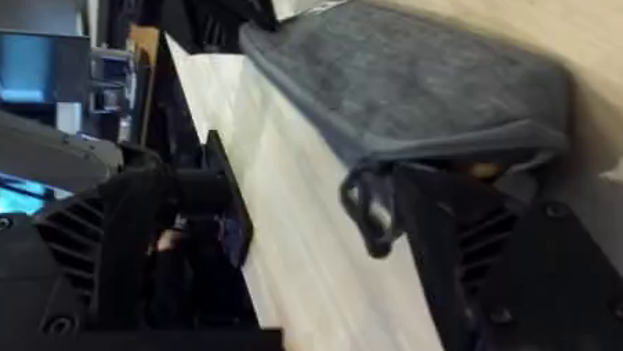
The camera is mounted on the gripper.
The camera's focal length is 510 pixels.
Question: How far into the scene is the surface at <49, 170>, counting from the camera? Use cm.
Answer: 51.0 cm.

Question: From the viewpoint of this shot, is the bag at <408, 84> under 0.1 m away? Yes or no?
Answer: No.

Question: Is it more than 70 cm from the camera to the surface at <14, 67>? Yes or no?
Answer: Yes.

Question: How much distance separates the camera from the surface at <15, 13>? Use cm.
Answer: 286.6 cm.

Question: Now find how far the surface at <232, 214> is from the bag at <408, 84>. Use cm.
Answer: 42.3 cm.

